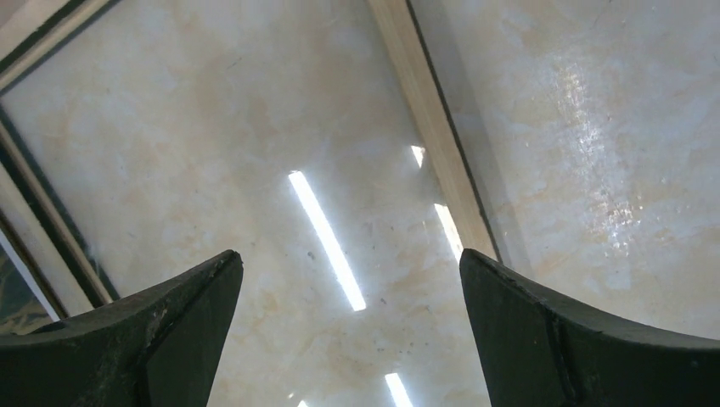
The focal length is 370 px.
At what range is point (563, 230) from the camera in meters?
0.195

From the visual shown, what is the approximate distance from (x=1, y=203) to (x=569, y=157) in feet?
1.451

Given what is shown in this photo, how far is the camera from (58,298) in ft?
1.145

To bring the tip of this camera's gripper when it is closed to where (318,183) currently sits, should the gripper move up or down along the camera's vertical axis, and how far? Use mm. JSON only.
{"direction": "up", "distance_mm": 34}

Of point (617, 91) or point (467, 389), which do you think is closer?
point (617, 91)

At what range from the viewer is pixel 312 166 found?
0.225 metres

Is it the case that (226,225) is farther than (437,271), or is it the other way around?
(226,225)

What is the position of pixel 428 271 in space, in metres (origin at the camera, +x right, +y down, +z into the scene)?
(0.042, 0.040, 0.226)

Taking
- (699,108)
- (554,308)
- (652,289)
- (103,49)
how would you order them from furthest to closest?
(103,49), (652,289), (699,108), (554,308)

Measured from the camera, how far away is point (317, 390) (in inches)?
11.38

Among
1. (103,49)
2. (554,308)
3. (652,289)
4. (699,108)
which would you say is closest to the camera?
(554,308)

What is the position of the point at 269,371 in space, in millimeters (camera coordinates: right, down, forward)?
(-74, 136, 298)

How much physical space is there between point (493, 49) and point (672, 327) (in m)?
0.176

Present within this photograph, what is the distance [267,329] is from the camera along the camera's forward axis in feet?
0.927

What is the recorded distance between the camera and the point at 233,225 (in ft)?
0.846

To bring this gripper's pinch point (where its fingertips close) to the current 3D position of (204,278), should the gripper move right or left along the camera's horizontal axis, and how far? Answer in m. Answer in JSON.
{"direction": "left", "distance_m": 0.044}

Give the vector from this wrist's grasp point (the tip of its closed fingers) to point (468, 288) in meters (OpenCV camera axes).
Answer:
(0.045, 0.011, -0.010)

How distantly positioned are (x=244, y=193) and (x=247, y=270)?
0.195 ft

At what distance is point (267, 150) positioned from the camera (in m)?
0.230

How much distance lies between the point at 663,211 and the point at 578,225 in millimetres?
37

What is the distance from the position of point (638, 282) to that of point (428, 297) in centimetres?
11.3

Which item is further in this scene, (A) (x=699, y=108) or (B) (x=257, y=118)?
(B) (x=257, y=118)

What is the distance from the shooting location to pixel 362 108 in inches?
8.03

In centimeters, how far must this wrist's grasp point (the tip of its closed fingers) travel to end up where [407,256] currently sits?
8.5

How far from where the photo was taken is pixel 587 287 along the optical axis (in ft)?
0.659

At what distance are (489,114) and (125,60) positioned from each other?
232 mm

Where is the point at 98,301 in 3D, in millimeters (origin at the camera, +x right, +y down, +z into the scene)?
(-239, 87, 331)
